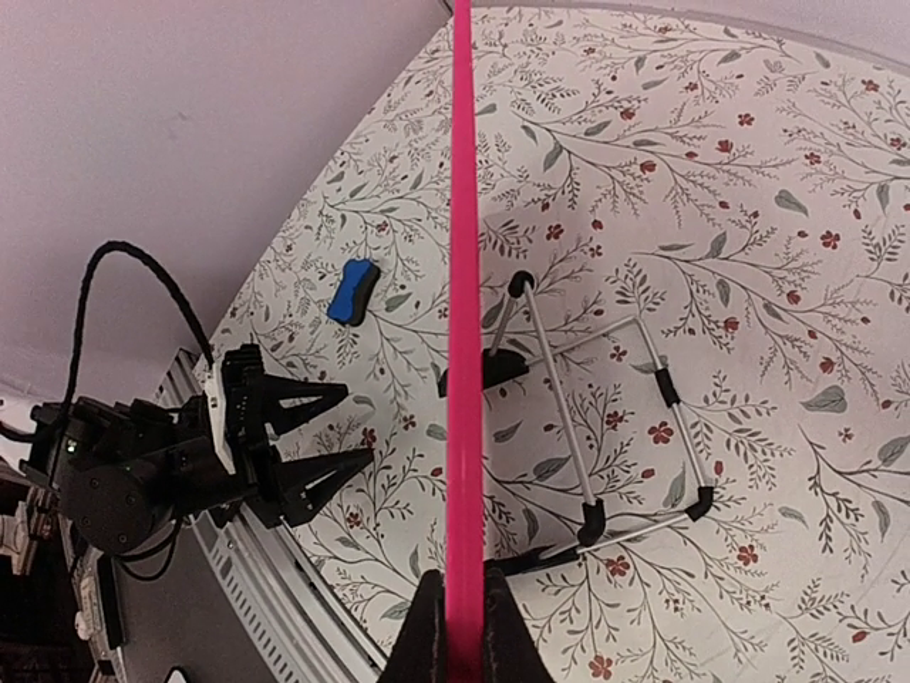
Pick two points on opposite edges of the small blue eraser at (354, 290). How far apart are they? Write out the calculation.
Actual size ≈ 7.0 cm
Opposite edges: (343, 323), (365, 260)
Size in the image = √((365 − 343)² + (323 − 260)²) = 67 px
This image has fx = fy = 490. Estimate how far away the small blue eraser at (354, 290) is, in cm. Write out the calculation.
Depth = focal length × actual size ÷ size in the image = 490 × 7.0 ÷ 67 = 51.2 cm
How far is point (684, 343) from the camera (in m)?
0.324
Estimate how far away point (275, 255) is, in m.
0.627
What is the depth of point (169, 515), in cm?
29.6
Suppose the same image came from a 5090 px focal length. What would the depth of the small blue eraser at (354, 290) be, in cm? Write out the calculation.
Depth = focal length × actual size ÷ size in the image = 5090 × 7.0 ÷ 67 = 531.8 cm
